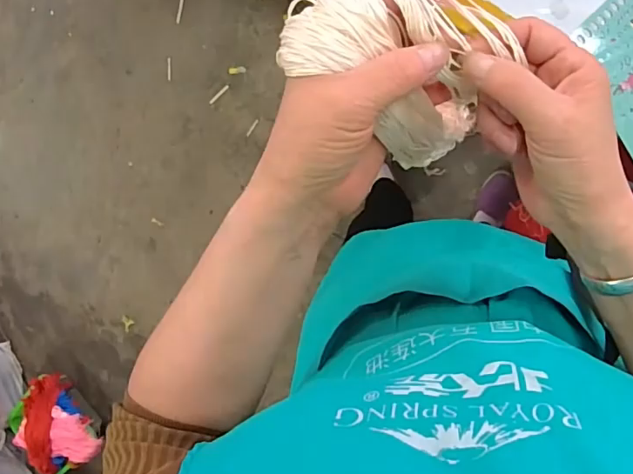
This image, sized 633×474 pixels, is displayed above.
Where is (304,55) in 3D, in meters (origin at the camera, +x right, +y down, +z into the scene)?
(-0.008, -0.092, 0.262)

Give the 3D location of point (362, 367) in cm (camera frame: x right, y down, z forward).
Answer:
(2.5, 7.5, 30.1)

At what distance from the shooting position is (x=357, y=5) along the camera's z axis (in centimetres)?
25.3

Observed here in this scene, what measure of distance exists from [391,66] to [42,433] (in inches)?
72.62

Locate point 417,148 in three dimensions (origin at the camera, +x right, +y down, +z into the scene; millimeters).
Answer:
(60, -53, 313)

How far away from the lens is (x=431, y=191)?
51.66 inches

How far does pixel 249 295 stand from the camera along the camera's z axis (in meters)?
0.31

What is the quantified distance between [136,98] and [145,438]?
1.36 meters

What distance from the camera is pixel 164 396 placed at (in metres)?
0.33

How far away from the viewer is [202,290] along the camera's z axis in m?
0.31

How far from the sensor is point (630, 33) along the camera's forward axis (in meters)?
0.53

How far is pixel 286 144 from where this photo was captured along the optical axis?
27.2cm

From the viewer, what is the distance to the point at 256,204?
284 mm

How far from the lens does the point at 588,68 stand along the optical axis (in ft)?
0.80
